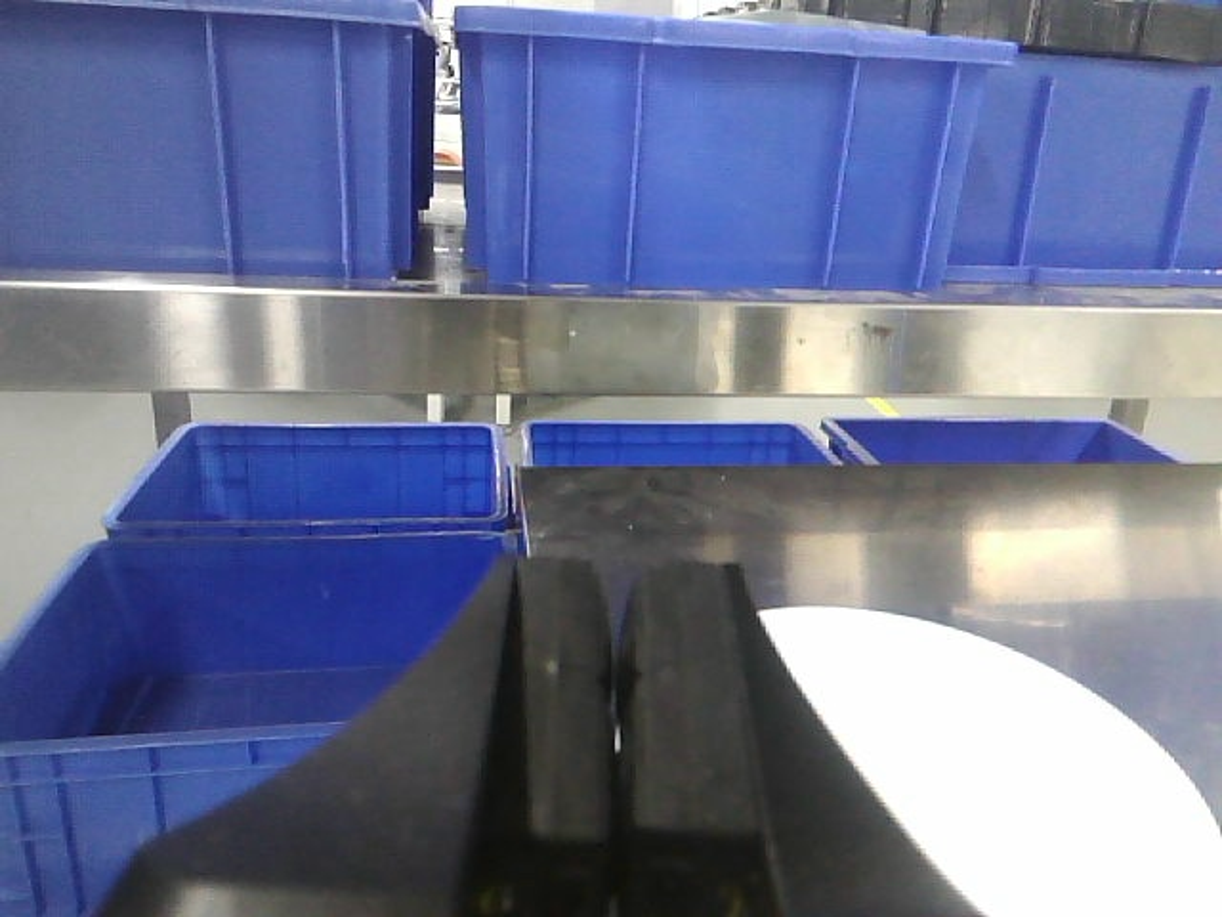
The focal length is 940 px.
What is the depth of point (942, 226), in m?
0.644
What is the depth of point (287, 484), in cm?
131.4
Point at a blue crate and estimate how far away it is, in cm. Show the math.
Location: (711, 153)
Opposite edges: (466, 144), (966, 161)
Span in the image = √((966 - 466)² + (161 - 144)²) = 500 px
Actual span ≈ 32.8 cm
Depth = focal length × actual span / span in the image = 940 × 32.8 / 500 = 61.7 cm
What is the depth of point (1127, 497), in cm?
57.3
